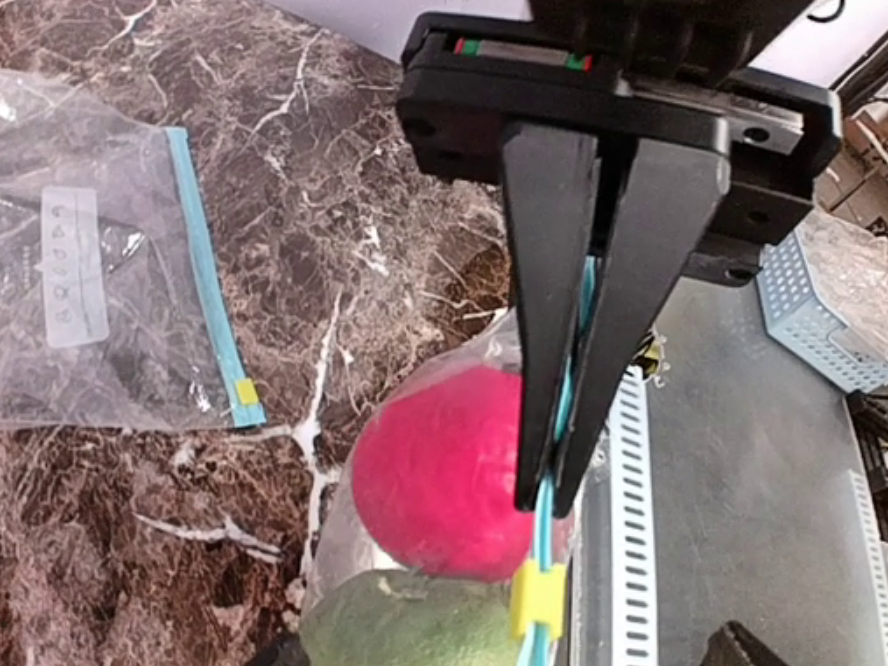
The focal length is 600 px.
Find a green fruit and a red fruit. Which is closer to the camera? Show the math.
Green fruit: at (412, 652), depth ≈ 13.1 cm
Red fruit: at (435, 454), depth ≈ 16.9 cm
Comparison: 13.1 < 16.9
Answer: green fruit
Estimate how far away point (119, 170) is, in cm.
31.5
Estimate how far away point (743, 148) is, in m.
0.129
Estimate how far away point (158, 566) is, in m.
0.225
